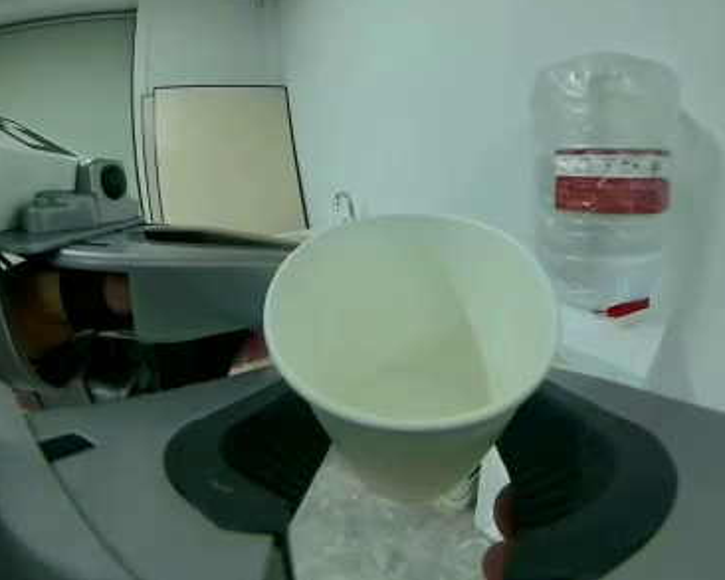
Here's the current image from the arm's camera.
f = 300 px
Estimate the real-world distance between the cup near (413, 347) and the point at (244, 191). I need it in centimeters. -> 193.8
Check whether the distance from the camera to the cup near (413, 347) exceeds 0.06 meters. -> yep
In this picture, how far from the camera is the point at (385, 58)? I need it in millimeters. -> 906
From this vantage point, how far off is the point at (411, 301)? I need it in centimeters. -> 9.1
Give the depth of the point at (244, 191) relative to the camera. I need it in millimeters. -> 1771
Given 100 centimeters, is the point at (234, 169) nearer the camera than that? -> nope
